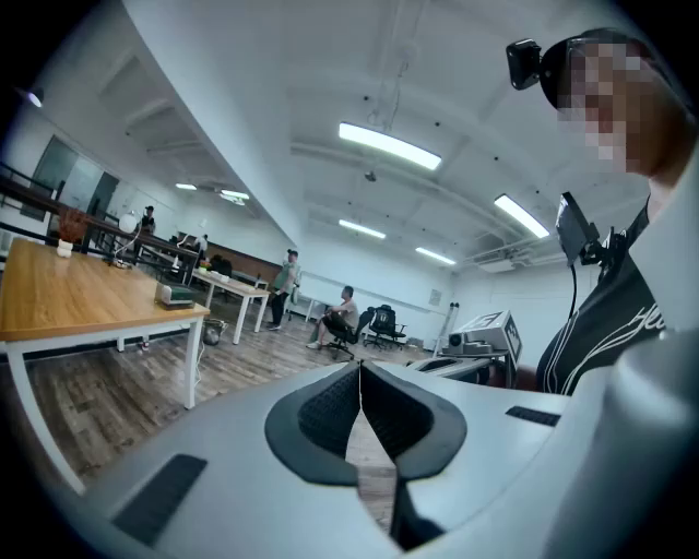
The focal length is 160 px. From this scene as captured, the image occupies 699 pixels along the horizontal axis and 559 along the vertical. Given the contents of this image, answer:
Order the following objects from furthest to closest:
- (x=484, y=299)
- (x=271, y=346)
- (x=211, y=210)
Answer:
(x=211, y=210)
(x=484, y=299)
(x=271, y=346)

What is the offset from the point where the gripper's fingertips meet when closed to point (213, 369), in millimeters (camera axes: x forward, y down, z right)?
(1147, 869, -1466)

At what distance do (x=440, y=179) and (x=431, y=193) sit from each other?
1.078 ft

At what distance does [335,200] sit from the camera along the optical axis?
4.350 meters

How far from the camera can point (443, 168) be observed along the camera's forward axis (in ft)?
7.924

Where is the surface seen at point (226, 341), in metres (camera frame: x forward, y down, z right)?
(1.928, 0.878, -1.845)

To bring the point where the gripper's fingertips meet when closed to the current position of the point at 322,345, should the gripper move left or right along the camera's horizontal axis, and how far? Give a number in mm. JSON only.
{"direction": "left", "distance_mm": 678}

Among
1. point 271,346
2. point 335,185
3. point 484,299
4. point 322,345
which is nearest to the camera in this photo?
point 271,346

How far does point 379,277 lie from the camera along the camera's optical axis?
221.25 inches

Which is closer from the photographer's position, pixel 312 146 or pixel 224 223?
pixel 312 146

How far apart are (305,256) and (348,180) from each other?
9.508ft

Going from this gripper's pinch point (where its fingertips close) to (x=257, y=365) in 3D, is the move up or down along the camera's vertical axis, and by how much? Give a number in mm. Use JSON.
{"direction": "down", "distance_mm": 1001}

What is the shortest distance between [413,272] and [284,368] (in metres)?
5.083

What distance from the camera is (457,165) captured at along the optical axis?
2240mm

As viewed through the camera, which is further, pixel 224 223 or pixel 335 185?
pixel 224 223

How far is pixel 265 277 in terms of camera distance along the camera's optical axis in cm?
516.2

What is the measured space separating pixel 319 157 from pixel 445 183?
2.522 meters

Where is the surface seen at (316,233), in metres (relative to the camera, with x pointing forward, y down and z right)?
(5.490, -1.617, -1.367)

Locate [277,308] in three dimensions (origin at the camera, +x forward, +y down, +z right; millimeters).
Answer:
(3431, 635, -1725)

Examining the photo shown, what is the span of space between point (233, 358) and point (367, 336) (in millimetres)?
3969

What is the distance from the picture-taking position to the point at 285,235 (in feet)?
13.818

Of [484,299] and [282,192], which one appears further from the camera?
[484,299]

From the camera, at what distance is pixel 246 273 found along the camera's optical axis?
5.061 metres

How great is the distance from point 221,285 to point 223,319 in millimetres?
1125

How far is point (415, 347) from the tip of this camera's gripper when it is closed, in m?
6.338

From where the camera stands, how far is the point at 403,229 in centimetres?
466.3

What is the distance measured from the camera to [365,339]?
462.2 cm
